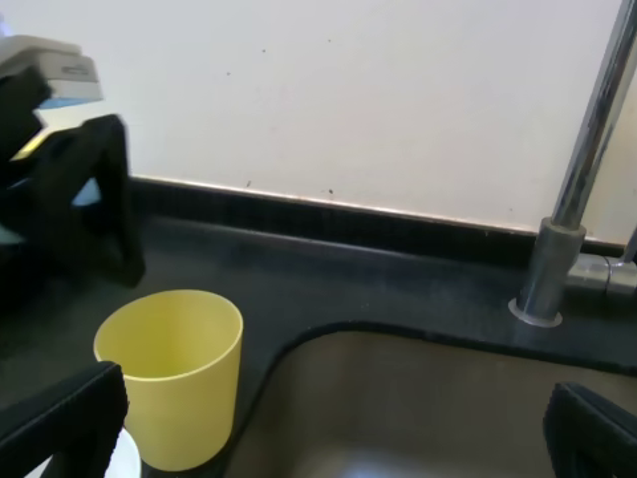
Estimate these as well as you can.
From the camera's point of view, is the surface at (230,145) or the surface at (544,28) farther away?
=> surface at (230,145)
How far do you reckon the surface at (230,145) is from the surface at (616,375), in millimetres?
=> 452
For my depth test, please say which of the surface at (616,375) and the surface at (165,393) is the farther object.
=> surface at (616,375)
